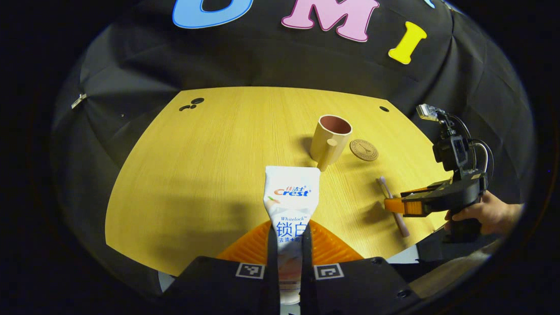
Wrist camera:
Give the 3D distance separating the surface at 349,131 and the cream cup at 330,141. Use a full sentence.
The actual distance between the surface at 349,131 and the cream cup at 330,141 is close to 3.2 inches.
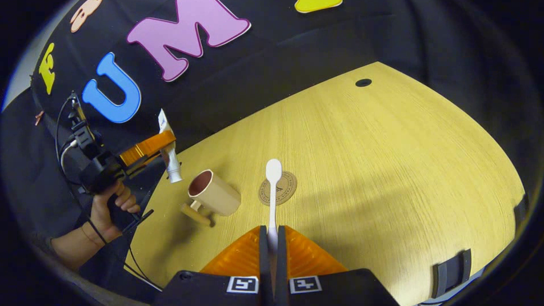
Give the 3D distance separating the surface at 400,194 and the cup at 214,195. Use a full sentence.
The actual distance between the surface at 400,194 and the cup at 214,195 is close to 13.3 inches.
